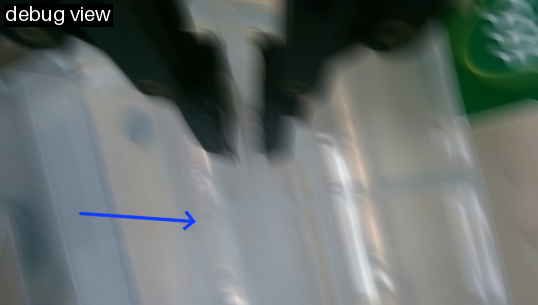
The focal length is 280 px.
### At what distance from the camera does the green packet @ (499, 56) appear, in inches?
5.9 inches

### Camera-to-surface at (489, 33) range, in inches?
5.9 inches

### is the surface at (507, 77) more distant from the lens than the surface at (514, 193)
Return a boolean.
false

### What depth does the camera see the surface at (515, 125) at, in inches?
8.5 inches

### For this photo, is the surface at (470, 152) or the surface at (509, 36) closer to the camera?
the surface at (509, 36)

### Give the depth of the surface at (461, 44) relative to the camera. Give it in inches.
6.1 inches

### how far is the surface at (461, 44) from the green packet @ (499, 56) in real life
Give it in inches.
0.8 inches

